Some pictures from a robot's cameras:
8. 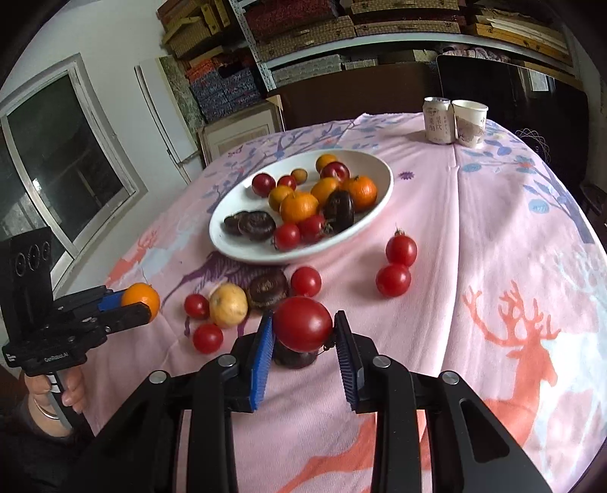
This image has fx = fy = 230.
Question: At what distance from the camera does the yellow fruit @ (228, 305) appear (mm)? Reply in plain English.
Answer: The yellow fruit @ (228, 305) appears at a camera distance of 205 millimetres.

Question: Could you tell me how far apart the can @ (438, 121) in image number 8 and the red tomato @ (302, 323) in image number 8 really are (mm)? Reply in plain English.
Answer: Measured point to point, the can @ (438, 121) in image number 8 and the red tomato @ (302, 323) in image number 8 are 444 millimetres apart.

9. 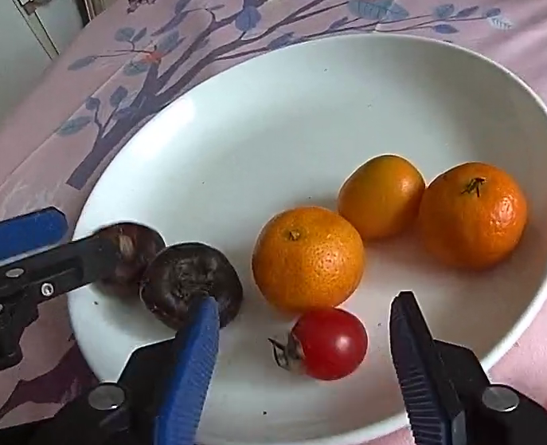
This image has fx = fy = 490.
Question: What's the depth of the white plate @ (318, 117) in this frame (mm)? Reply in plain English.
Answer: The distance between the lens and the white plate @ (318, 117) is 302 millimetres.

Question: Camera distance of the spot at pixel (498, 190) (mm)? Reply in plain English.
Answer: The camera is separated from the spot at pixel (498, 190) by 178 millimetres.

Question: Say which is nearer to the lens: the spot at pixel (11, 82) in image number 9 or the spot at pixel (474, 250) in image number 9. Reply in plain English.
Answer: In the depth comparison of the spot at pixel (11, 82) in image number 9 and the spot at pixel (474, 250) in image number 9, the closer one is the spot at pixel (474, 250) in image number 9.

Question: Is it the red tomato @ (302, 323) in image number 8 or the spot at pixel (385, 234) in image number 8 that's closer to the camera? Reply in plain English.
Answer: Of the red tomato @ (302, 323) in image number 8 and the spot at pixel (385, 234) in image number 8, nearest the camera position is the red tomato @ (302, 323) in image number 8.

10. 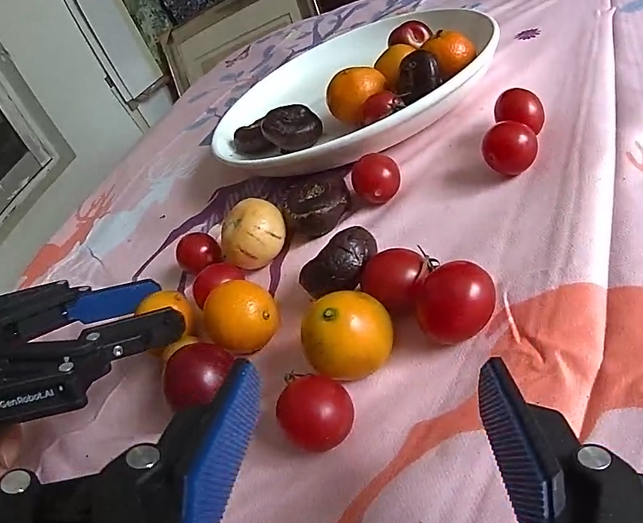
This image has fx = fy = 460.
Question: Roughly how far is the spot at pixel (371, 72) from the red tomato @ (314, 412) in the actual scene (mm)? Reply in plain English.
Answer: The real-world distance between the spot at pixel (371, 72) and the red tomato @ (314, 412) is approximately 253 millimetres.

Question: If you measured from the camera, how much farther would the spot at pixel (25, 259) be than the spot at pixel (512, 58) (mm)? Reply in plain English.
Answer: Along the depth axis, the spot at pixel (25, 259) lies beyond the spot at pixel (512, 58) by 856 millimetres.

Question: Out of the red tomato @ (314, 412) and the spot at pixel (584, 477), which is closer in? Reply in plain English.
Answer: Out of the red tomato @ (314, 412) and the spot at pixel (584, 477), closest to the camera is the spot at pixel (584, 477).

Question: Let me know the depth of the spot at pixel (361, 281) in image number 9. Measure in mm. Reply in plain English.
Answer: The camera is separated from the spot at pixel (361, 281) in image number 9 by 220 millimetres.

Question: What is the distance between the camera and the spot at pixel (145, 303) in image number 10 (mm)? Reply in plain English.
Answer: The spot at pixel (145, 303) in image number 10 has a depth from the camera of 253 millimetres.

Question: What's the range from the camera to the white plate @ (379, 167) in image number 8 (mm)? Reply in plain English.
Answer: The white plate @ (379, 167) in image number 8 lies at roughly 292 millimetres from the camera.

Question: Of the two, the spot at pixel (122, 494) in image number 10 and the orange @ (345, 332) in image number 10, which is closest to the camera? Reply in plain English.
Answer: Comparing the spot at pixel (122, 494) in image number 10 with the orange @ (345, 332) in image number 10, the nearer to the camera is the spot at pixel (122, 494) in image number 10.

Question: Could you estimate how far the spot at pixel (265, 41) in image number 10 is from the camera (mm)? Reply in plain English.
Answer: The spot at pixel (265, 41) in image number 10 sits 765 millimetres from the camera.

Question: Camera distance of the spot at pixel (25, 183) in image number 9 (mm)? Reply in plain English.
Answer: The spot at pixel (25, 183) in image number 9 is at a depth of 393 millimetres.

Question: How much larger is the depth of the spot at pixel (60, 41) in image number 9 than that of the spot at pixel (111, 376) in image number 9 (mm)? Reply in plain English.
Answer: Relative to the camera, the spot at pixel (60, 41) in image number 9 is deeper than the spot at pixel (111, 376) in image number 9 by 1218 millimetres.

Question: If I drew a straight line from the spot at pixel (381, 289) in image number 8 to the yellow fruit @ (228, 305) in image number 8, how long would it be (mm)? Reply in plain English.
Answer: The estimated distance from the yellow fruit @ (228, 305) in image number 8 to the spot at pixel (381, 289) in image number 8 is 137 millimetres.

